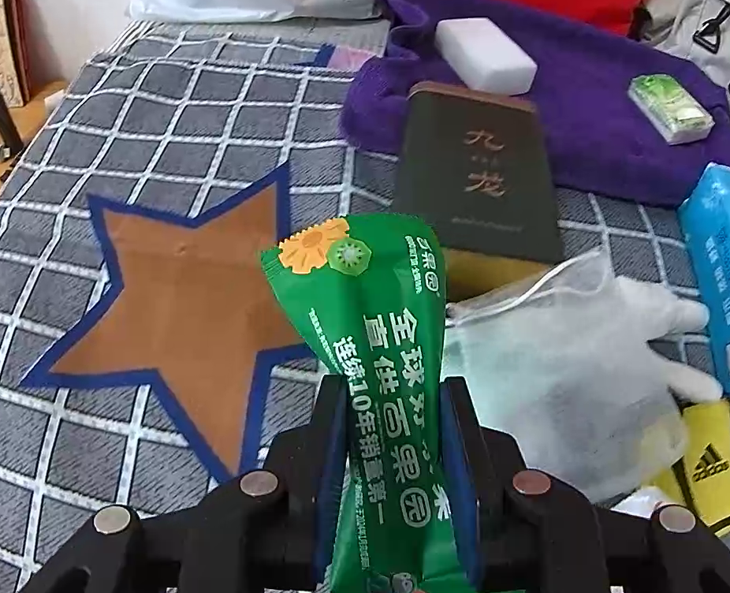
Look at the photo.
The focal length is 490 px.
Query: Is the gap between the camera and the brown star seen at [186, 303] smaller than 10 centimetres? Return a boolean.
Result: False
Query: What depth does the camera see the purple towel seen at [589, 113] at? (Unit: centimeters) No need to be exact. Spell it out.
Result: Thirty-six centimetres
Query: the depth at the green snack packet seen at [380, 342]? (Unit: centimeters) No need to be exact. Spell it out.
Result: Twelve centimetres
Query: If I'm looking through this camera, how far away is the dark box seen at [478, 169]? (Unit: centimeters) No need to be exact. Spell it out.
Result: Twenty-two centimetres
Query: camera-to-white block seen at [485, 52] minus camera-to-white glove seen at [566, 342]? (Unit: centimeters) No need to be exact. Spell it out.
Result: Thirteen centimetres
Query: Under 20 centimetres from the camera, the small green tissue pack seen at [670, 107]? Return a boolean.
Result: False
